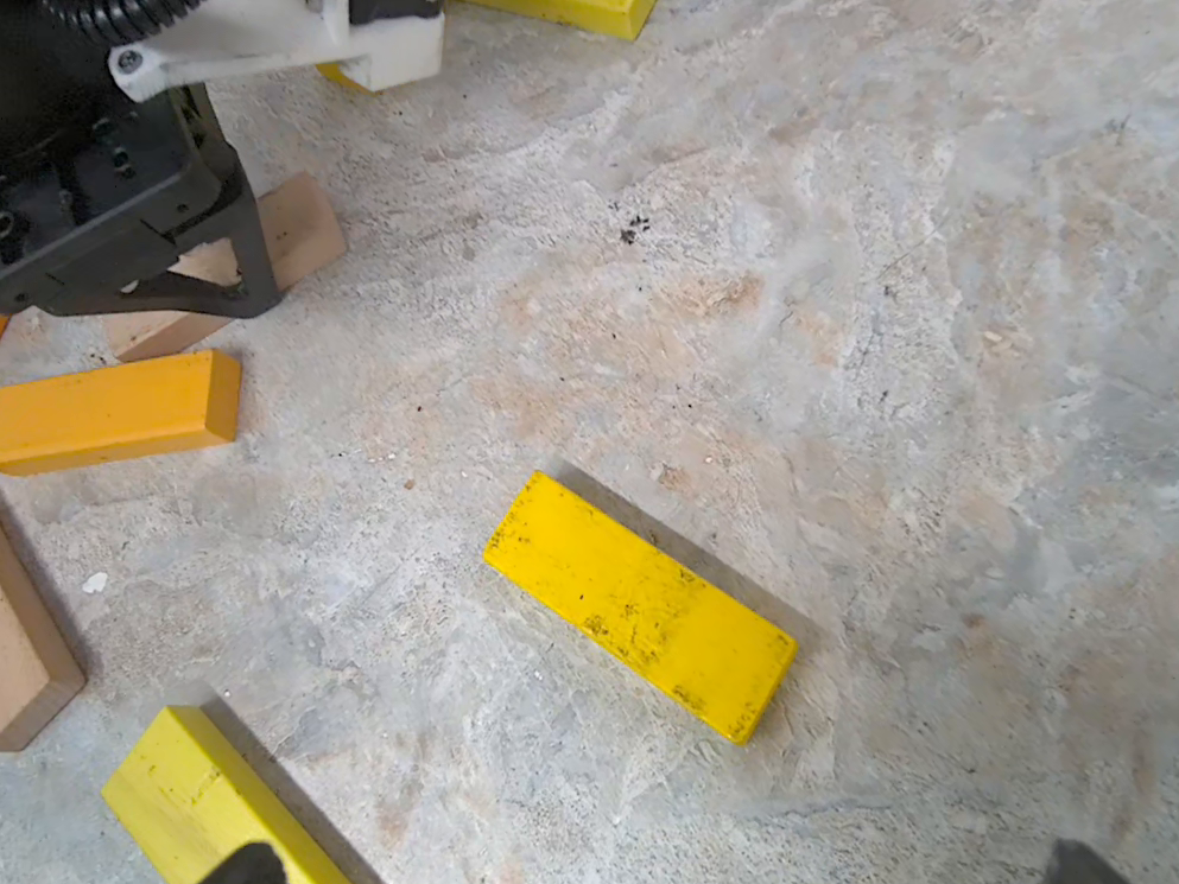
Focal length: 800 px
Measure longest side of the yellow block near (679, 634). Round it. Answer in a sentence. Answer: The object referred to as the yellow block near (679, 634) is roughly 9 centimetres long.
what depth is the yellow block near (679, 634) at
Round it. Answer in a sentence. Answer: The scene depth at the yellow block near (679, 634) is 22 centimetres.
